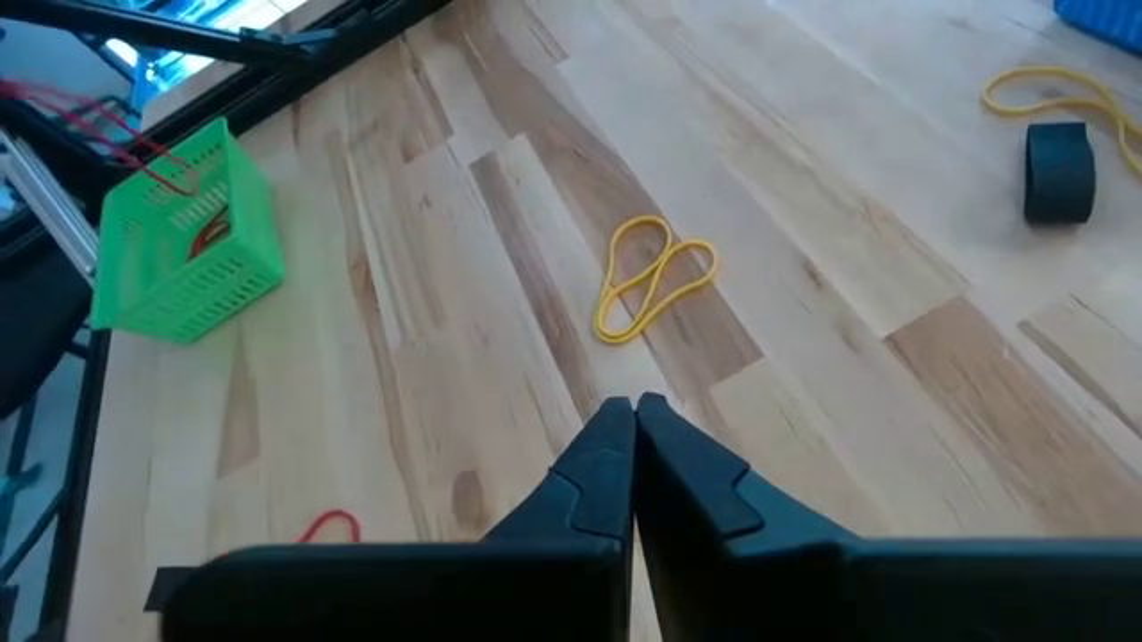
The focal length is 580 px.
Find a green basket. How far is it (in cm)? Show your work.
Pixel: (181, 279)
Opposite edges: (92, 304), (268, 188)
Apparent size = √((268 − 92)² + (304 − 188)²) = 211 px
True size ≈ 14.0 cm
Depth = focal length × true size / apparent size = 580 × 14.0 / 211 = 38.5 cm
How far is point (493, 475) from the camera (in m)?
0.276
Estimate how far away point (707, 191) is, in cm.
31.5
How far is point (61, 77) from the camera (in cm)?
264.1
